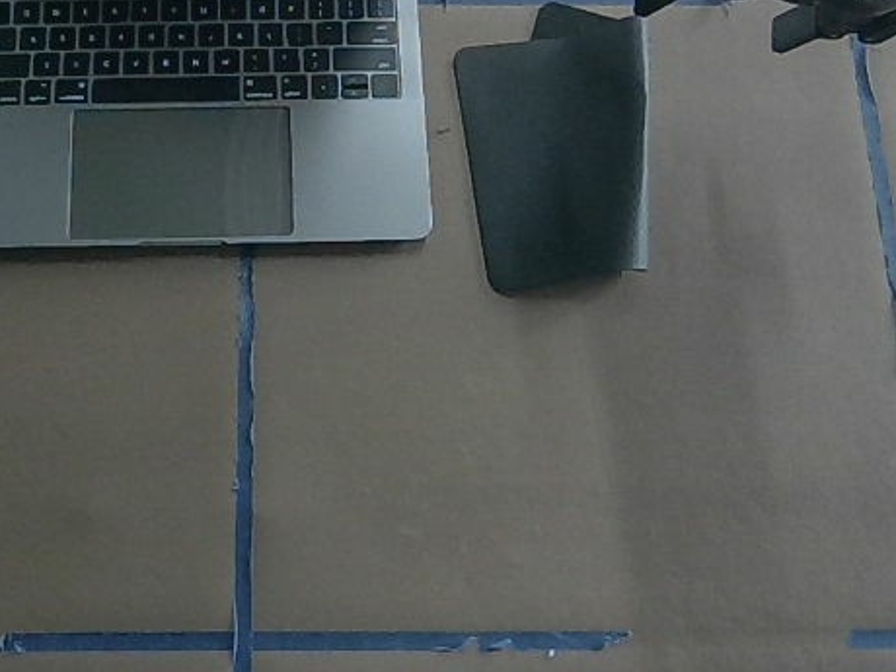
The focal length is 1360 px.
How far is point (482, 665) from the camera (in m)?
0.76
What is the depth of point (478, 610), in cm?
76.3
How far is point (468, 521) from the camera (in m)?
0.78
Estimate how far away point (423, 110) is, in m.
0.86
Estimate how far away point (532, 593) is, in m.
0.77
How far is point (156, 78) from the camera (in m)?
0.86
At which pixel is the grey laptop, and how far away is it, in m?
(180, 6), 0.890 m
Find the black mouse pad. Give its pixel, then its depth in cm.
(558, 115), 86.2 cm
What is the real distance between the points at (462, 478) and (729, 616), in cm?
16.5
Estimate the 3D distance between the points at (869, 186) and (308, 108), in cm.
35.5
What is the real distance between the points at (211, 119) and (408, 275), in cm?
15.7
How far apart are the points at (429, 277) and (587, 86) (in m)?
0.16
